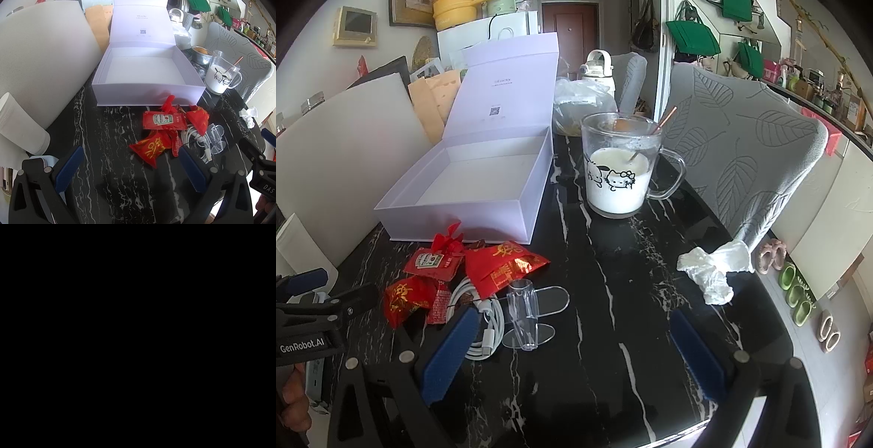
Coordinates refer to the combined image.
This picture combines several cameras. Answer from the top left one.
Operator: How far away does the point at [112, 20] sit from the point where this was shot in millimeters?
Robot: about 311 mm
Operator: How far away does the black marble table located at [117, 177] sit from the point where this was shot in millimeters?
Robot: about 152 mm
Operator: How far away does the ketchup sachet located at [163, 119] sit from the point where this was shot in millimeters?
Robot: about 184 mm
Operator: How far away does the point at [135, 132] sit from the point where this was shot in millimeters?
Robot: about 199 mm
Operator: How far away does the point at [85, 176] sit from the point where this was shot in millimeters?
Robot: about 146 mm
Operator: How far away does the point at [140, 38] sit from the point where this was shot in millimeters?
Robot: about 317 mm
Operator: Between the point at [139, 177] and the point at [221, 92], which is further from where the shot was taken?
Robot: the point at [221, 92]
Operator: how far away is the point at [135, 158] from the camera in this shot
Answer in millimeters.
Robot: about 172 mm
